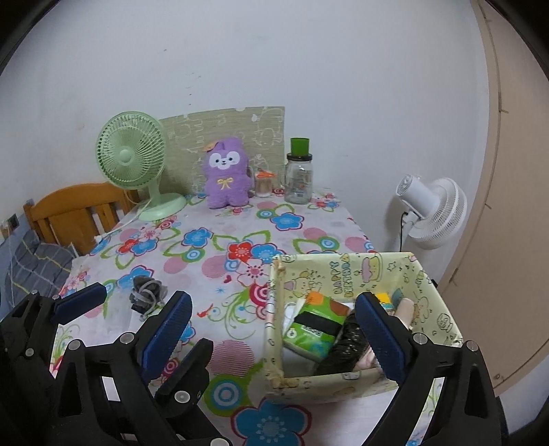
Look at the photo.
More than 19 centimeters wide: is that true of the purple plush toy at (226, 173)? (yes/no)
No
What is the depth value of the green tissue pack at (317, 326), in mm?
Around 213 millimeters.
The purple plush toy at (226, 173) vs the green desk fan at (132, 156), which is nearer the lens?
Going with the green desk fan.
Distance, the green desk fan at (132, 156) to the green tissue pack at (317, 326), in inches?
Looks like 21.0 inches.
